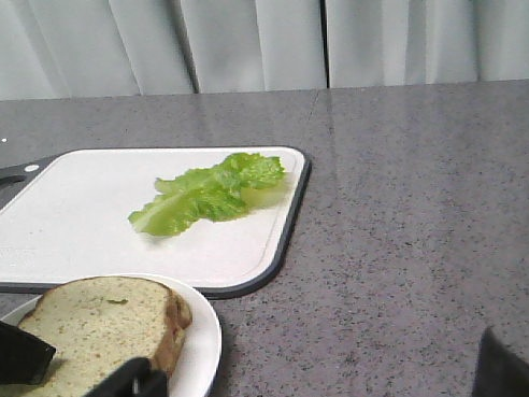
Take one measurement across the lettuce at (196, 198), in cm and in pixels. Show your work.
True size ≈ 15.0 cm
Endpoints: (129, 221), (283, 169)
Size in pixels = √((283 - 129)² + (221 - 169)²) = 163 px
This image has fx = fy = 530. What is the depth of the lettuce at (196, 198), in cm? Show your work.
Distance from the camera = focal length · true size / size in pixels = 530 · 15.0 / 163 = 48.8 cm
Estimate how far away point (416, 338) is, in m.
0.363
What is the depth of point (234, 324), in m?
0.391
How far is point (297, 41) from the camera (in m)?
0.713
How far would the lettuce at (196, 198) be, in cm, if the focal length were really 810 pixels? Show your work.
Distance from the camera = focal length · true size / size in pixels = 810 · 15.0 / 163 = 74.5 cm
